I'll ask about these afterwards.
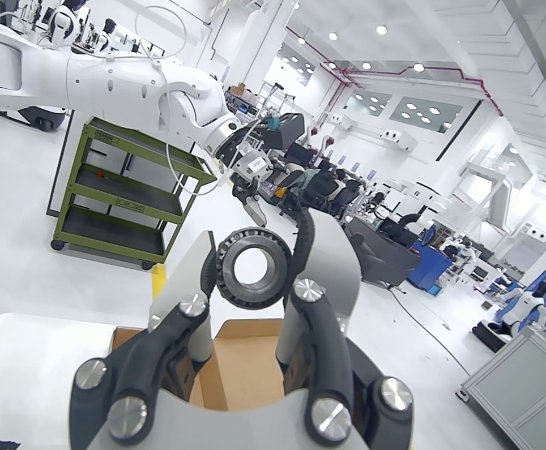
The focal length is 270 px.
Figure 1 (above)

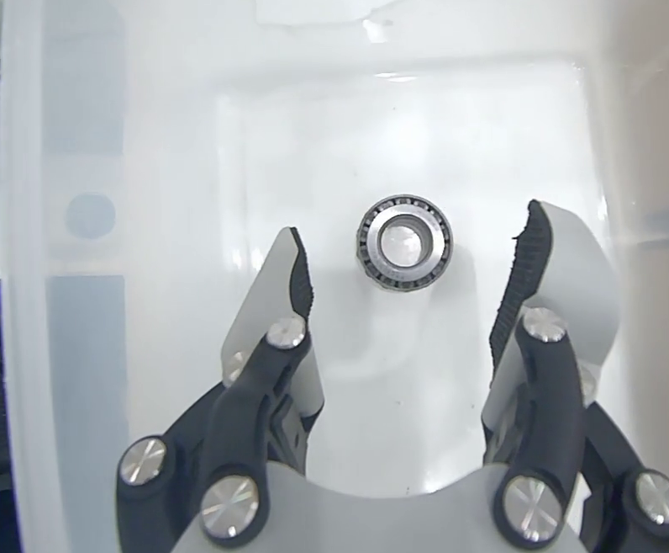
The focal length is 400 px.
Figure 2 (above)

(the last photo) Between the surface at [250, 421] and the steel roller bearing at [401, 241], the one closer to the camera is the surface at [250, 421].
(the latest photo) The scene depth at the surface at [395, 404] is 0.17 meters.
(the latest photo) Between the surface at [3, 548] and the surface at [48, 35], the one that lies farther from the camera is the surface at [3, 548].
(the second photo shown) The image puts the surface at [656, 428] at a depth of 0.15 meters.
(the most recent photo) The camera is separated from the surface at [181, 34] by 0.15 meters.
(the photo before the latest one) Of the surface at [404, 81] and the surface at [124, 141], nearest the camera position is the surface at [124, 141].
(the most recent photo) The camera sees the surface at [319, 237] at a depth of 0.18 meters.
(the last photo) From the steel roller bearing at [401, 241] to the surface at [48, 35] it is 0.12 meters.
